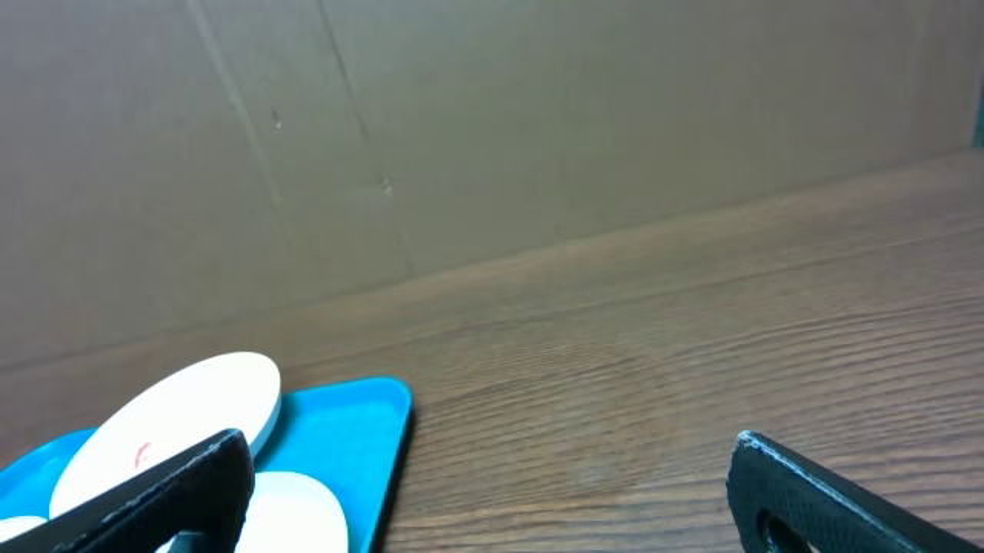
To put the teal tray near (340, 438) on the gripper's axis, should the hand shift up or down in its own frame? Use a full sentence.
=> To aim directly at the teal tray near (340, 438), the end effector must shift, in its own frame, down.
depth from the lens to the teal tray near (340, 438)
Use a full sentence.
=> The teal tray lies at roughly 0.396 metres from the camera.
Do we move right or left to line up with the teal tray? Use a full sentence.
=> Measured against the claw, the teal tray lies left.
